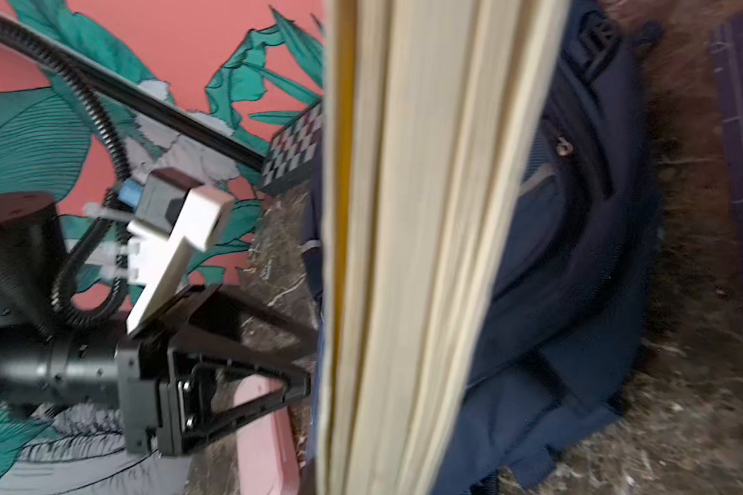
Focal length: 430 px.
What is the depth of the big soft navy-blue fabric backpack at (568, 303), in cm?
25.8
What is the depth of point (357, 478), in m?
0.065
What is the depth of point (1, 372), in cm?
23.5
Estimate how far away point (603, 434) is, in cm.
25.4
